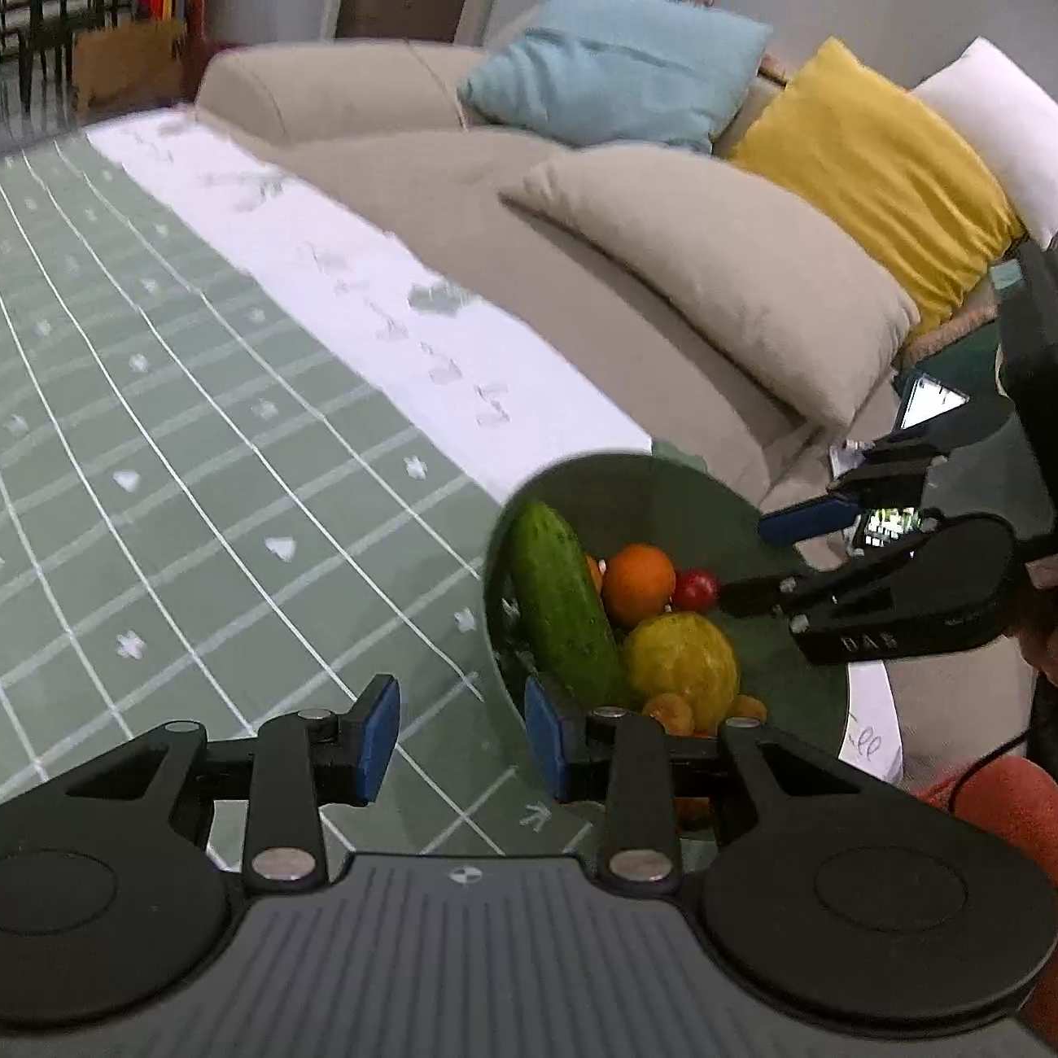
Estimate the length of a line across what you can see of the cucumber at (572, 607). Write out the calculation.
True size: about 3.6 cm
Opposite edges: (523, 625), (599, 598)
Size in pixels = sqrt((599 - 523)^2 + (625 - 598)^2) = 81 px
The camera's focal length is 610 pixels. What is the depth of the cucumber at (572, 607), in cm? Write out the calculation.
Depth = focal length * true size / size in pixels = 610 * 3.6 / 81 = 27.1 cm
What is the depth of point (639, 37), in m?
0.731
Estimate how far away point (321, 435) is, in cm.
37.2
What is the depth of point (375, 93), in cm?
75.1
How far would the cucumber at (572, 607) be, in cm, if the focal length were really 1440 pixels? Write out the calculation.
Depth = focal length * true size / size in pixels = 1440 * 3.6 / 81 = 64.0 cm
